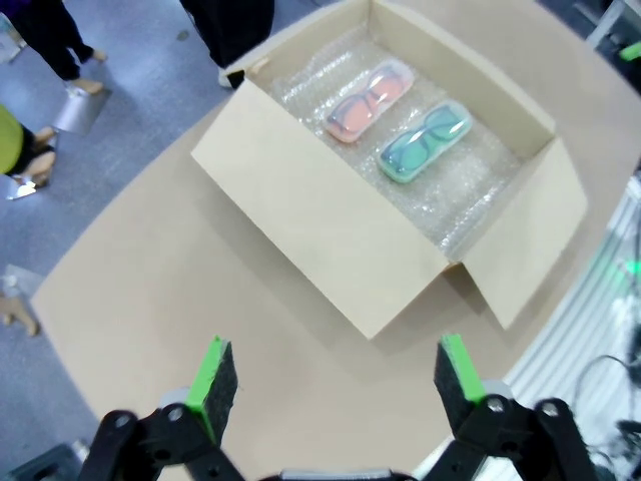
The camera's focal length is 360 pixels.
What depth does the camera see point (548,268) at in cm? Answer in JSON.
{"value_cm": 41.4}
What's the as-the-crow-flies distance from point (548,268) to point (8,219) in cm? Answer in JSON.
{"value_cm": 230.5}
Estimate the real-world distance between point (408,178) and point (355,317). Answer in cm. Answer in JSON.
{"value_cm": 20.5}
